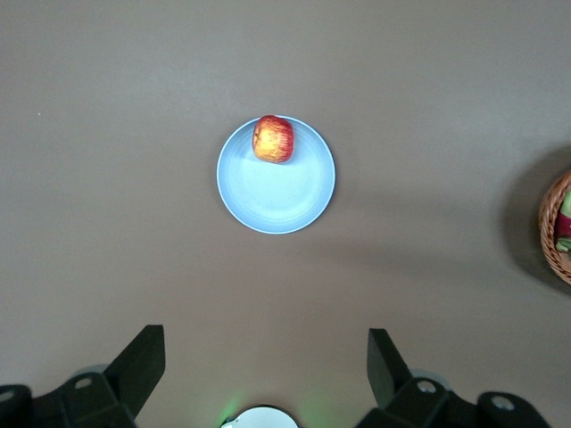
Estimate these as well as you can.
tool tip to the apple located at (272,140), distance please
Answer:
41.4 centimeters
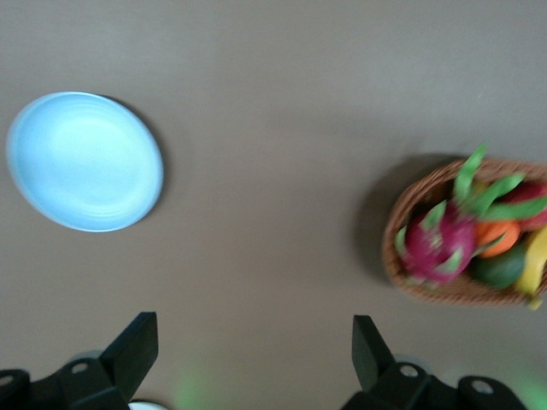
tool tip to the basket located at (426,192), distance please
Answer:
41.8 centimeters
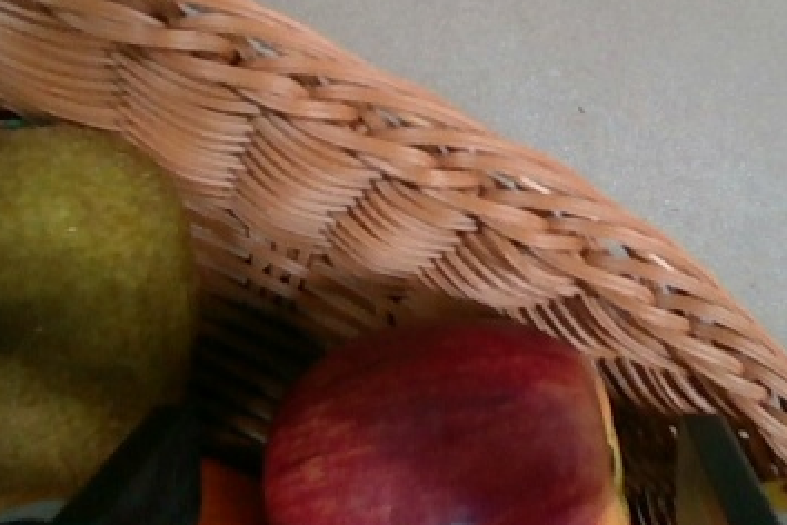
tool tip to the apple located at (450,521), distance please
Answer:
3.0 centimeters
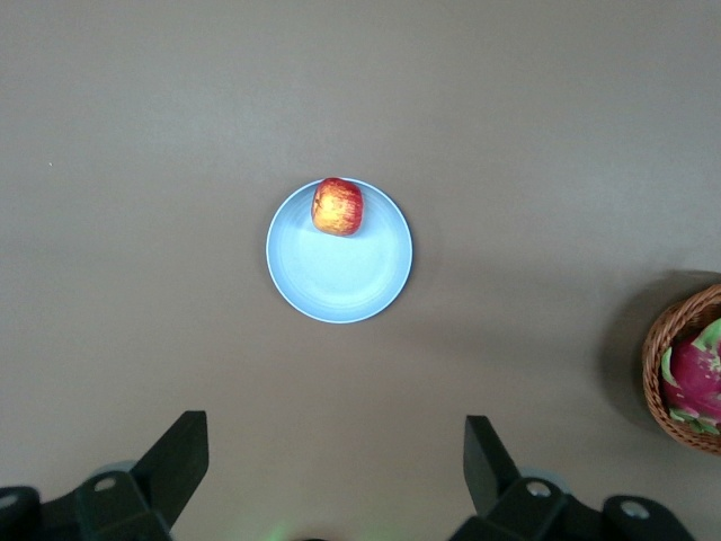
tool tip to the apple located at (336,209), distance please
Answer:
41.5 centimeters
